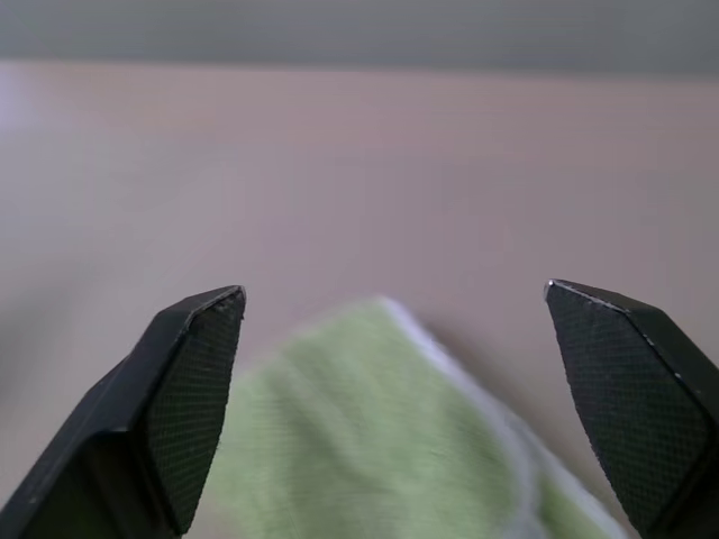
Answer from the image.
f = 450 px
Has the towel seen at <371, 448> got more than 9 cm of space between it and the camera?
Yes

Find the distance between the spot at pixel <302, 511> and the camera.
About 19.4 cm

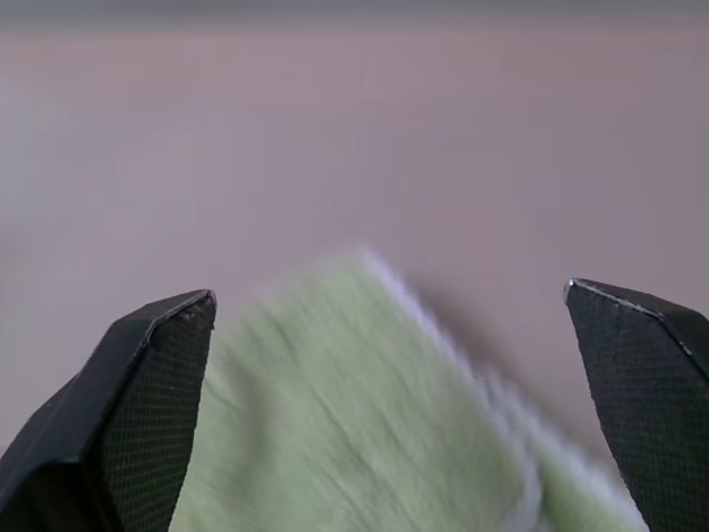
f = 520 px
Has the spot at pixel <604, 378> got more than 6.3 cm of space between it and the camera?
Yes

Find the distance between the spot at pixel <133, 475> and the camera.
About 6.4 cm

